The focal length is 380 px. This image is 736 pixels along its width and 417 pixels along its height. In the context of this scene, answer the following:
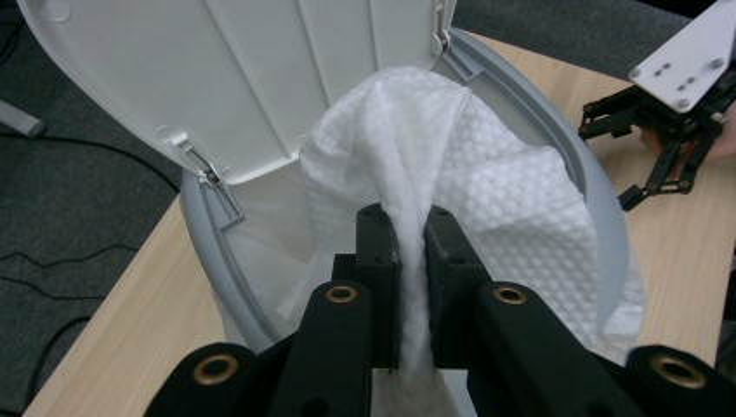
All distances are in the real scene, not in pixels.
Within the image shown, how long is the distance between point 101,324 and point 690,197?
67.3 centimetres

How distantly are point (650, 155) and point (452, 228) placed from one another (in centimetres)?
47.8

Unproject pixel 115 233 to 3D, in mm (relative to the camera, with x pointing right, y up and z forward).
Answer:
(-801, -79, 1186)

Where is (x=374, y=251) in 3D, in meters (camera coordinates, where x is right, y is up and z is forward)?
(0.001, -0.009, 0.085)

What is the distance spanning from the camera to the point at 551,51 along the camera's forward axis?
4.351 feet

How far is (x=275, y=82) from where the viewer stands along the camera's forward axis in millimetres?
177

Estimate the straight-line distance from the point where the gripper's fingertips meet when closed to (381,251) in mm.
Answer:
30

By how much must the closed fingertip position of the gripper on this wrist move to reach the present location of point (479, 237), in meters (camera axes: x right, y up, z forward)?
(0.025, -0.001, 0.002)

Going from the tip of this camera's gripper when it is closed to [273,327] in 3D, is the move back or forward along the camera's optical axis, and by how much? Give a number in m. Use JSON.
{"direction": "forward", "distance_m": 0.053}

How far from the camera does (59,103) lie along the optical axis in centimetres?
138.7

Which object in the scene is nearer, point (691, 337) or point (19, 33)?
point (691, 337)

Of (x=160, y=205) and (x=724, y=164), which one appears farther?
(x=160, y=205)

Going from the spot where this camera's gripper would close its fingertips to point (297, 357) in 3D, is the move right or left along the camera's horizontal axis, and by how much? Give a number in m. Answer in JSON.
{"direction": "left", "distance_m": 0.020}

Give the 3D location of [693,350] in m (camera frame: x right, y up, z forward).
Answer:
(0.320, -0.139, 0.369)

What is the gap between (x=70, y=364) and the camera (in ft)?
1.306

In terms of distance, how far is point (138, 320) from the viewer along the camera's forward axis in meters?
0.410

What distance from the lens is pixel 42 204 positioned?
123.9cm

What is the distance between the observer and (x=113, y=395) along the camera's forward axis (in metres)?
0.383

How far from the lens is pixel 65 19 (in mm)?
114

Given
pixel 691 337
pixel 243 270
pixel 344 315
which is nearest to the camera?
pixel 344 315

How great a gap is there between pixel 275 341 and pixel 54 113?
1694mm

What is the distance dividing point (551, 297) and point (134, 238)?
132.6 centimetres

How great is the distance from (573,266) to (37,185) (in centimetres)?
165.8

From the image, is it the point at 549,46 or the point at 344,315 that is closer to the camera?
the point at 344,315

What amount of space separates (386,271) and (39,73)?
1941 mm

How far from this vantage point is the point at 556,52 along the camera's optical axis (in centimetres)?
132.1

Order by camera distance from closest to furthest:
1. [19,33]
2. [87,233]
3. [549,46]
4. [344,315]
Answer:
[344,315] → [87,233] → [549,46] → [19,33]
